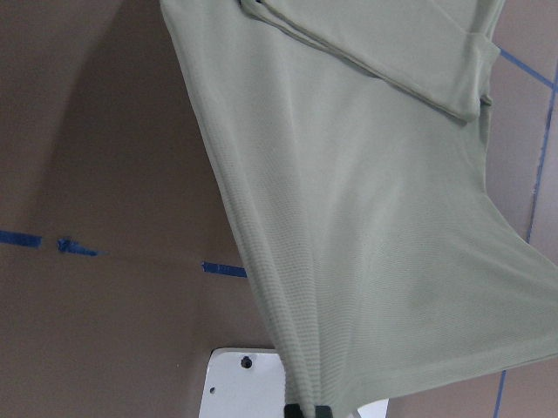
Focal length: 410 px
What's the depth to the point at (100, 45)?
36.1 centimetres
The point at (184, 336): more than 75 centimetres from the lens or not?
nope
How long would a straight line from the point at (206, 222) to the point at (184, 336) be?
11.7 centimetres
